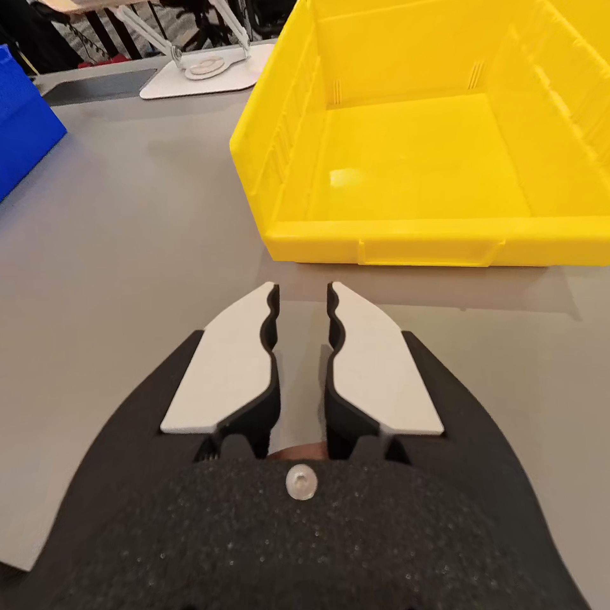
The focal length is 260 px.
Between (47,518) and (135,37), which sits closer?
(47,518)

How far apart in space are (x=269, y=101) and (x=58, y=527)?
21.4 centimetres

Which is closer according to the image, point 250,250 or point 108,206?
point 250,250

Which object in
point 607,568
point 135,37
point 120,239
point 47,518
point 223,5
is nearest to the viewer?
point 607,568

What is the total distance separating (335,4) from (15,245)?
434mm

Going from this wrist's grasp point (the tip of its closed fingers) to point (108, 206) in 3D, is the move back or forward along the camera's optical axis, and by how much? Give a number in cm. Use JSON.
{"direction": "forward", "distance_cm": 15.8}

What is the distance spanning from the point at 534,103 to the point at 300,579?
32.8cm

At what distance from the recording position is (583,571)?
4.31 inches

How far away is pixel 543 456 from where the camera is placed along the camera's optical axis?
13.0 cm

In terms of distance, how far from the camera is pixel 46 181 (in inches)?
13.96

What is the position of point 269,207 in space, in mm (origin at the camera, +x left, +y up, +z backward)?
(24, 64, -169)

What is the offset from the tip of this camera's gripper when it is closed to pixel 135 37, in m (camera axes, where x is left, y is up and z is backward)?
(1.936, 3.048, -2.781)

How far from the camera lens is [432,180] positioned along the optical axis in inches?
9.43

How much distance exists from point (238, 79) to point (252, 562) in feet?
1.841

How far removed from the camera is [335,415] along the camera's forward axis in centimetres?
7.3

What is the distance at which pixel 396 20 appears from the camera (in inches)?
10.38

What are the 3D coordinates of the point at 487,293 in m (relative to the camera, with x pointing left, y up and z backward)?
(-0.127, 0.008, -0.178)

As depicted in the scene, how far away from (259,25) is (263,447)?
1.929m

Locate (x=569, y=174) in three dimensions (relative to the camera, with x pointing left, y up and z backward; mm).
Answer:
(-176, 87, -170)

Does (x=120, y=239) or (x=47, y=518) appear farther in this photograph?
(x=120, y=239)

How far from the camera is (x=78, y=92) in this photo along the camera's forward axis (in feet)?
1.683

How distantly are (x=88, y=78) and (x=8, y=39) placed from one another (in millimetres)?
919

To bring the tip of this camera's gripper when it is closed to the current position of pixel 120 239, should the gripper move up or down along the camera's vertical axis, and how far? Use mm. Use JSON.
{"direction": "up", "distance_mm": 59}

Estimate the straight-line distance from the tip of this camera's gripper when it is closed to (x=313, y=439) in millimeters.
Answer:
89

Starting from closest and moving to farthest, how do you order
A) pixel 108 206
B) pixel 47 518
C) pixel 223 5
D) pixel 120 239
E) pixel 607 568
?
pixel 607 568
pixel 47 518
pixel 120 239
pixel 108 206
pixel 223 5

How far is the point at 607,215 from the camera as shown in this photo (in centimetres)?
13.2

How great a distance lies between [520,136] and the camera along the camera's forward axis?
22.4 centimetres
